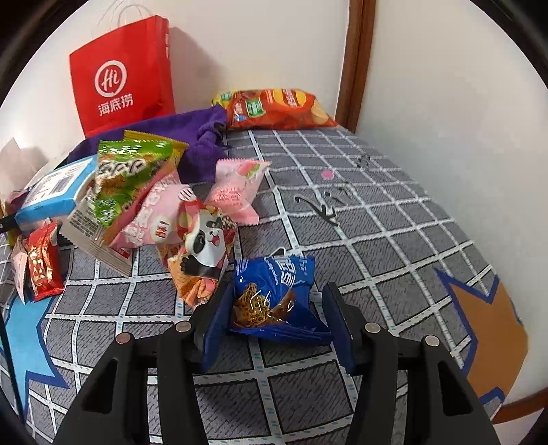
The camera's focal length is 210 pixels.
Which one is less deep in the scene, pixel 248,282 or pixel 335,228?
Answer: Pixel 248,282.
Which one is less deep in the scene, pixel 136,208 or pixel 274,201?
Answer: Pixel 136,208.
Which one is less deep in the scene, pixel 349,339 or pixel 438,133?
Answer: Pixel 349,339.
